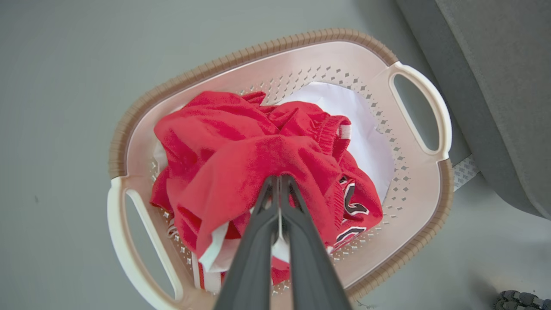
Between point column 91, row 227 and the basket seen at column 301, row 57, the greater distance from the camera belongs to point column 91, row 227.
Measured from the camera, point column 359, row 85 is 26.7 cm away.
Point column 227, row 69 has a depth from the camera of 19.5 cm.
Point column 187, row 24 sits 34.3 cm from the camera.
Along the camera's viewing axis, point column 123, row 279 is 27.8 cm out.
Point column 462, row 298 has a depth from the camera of 37.0 cm.
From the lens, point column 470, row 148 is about 37.1 cm away.
